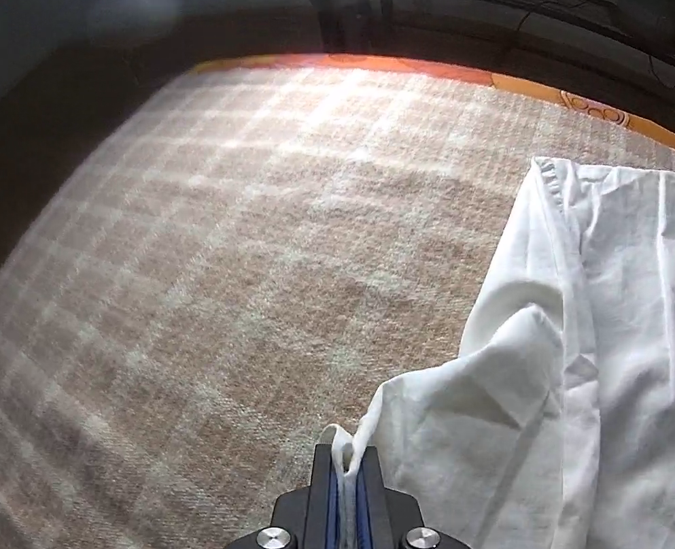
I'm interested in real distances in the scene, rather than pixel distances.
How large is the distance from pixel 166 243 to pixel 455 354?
0.556ft

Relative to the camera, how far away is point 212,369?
0.18m

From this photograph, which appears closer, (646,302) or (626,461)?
(626,461)

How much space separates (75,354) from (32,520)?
3.78 inches

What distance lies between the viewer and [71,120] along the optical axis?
41.59 inches

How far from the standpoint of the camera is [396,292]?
0.18 meters

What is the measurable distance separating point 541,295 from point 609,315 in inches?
1.46

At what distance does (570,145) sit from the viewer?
22.2 cm

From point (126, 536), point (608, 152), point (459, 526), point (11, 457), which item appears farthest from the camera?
point (608, 152)

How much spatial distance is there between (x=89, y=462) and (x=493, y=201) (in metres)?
0.24

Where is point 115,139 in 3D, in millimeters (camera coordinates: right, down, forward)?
(-202, -133, 335)

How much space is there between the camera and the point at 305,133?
10.39 inches

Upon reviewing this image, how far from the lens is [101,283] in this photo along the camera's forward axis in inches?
8.84

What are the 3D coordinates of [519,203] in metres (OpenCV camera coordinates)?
(0.088, -0.037, 0.190)

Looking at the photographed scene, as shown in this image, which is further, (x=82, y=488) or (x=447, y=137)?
(x=447, y=137)

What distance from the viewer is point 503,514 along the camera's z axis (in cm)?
10.7

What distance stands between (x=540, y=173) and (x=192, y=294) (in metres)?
0.19

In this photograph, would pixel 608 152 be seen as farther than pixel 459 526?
Yes

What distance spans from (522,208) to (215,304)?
154mm

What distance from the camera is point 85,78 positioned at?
4.129 feet

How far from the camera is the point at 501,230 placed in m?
0.19

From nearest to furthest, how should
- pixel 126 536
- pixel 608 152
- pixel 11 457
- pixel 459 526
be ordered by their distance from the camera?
pixel 459 526, pixel 126 536, pixel 11 457, pixel 608 152

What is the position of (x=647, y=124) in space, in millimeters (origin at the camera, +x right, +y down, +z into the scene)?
(223, -122, 231)
